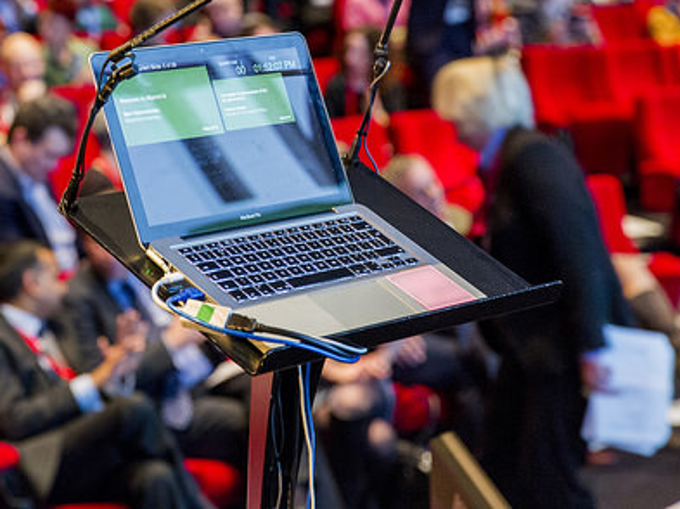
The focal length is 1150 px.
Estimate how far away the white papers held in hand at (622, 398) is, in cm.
206.1
